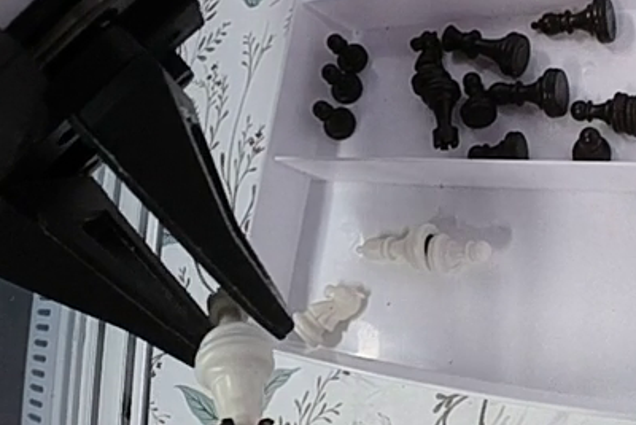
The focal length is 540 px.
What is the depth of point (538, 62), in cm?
20.3
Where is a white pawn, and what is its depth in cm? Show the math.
Location: (341, 304)
Endpoints: (301, 335), (358, 286)
Size in the image = √((358 - 301)² + (335 - 286)²) = 75 px
Physical size ≈ 3.2 cm
Depth = focal length · physical size / size in the image = 540 · 3.2 / 75 = 23.0 cm
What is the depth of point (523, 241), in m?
0.189
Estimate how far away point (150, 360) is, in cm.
28.9
